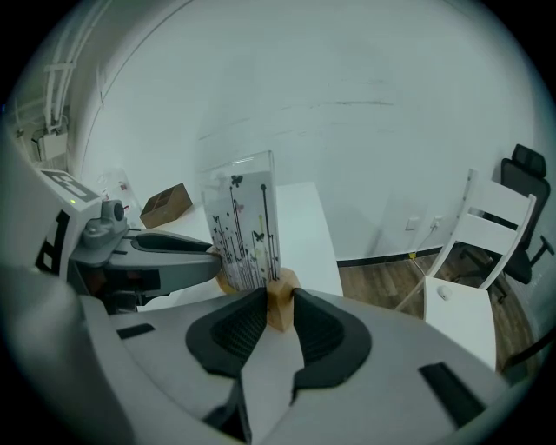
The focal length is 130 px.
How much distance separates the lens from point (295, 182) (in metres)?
0.680

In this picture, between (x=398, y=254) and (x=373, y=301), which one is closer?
(x=373, y=301)

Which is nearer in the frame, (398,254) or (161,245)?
(161,245)

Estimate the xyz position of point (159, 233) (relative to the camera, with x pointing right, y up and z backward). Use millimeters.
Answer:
(-132, -12, -115)

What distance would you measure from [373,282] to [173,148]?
1.727 metres

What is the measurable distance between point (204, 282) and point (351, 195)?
29.51 inches

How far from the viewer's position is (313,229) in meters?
0.245

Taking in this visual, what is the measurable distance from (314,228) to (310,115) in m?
0.562

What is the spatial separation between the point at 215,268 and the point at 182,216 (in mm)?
494

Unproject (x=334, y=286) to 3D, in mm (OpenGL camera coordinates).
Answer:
(69, -79, -145)

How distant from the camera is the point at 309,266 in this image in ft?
0.591

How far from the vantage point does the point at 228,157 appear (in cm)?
65.6

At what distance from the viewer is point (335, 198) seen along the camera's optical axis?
0.691m

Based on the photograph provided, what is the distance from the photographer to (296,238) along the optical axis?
0.771 ft

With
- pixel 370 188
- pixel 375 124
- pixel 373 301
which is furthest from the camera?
pixel 373 301

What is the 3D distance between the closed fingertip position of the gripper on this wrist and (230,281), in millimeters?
59

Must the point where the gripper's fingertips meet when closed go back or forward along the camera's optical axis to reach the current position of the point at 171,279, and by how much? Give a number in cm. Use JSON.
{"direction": "back", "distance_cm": 2.5}

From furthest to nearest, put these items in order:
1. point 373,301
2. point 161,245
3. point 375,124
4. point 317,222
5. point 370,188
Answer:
point 373,301, point 370,188, point 375,124, point 317,222, point 161,245

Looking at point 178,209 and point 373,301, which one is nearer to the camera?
point 178,209

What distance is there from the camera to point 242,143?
1.991ft

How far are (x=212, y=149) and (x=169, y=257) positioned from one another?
0.767 meters

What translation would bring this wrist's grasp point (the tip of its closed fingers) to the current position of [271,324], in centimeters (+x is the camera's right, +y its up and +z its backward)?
(-0.1, -5.2, -0.9)

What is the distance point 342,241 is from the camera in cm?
83.8

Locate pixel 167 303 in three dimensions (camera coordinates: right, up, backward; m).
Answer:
(-0.175, -0.127, -0.147)

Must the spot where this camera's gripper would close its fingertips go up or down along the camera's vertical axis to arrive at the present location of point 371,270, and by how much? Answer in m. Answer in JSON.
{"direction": "down", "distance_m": 0.341}

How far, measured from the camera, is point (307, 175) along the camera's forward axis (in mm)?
648

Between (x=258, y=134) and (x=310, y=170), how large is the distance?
12.59 inches
